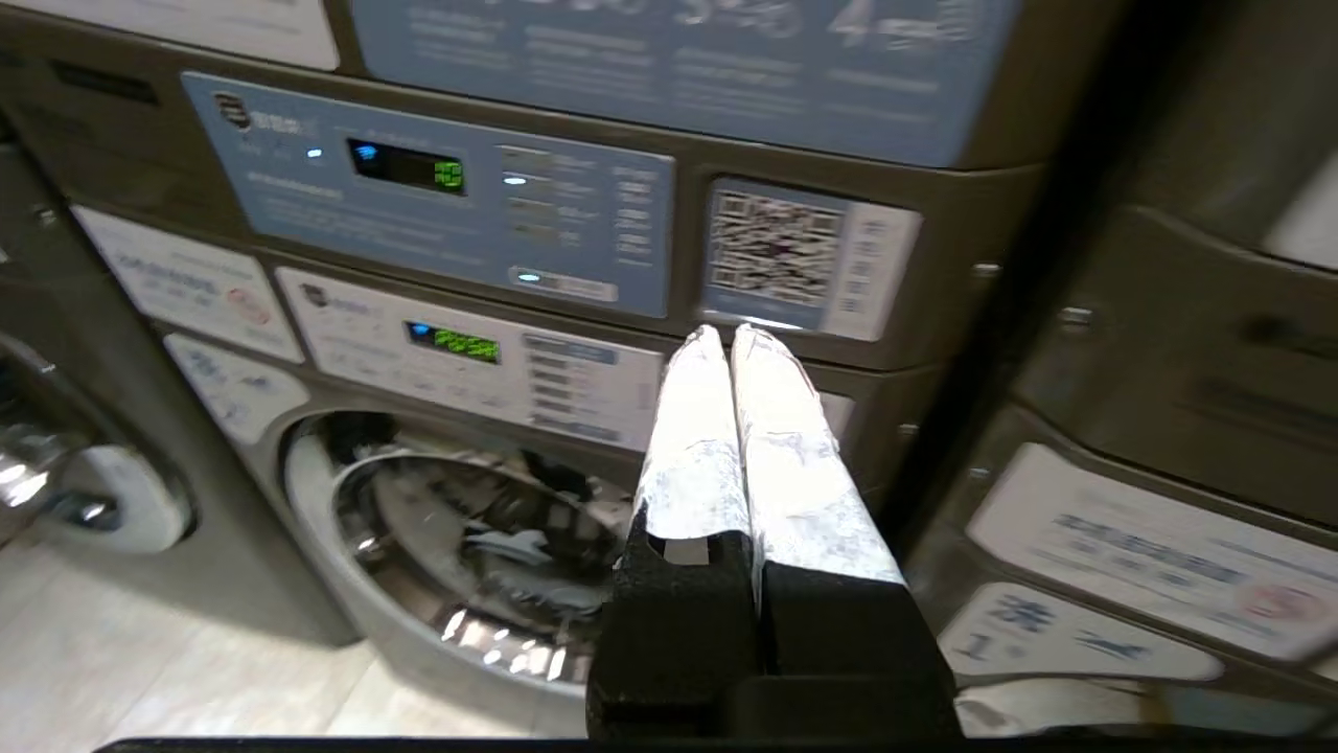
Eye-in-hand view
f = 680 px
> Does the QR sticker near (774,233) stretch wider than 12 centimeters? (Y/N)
N
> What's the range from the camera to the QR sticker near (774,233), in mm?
Estimated at 358 millimeters.
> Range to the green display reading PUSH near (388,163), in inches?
I'd say 15.0 inches.
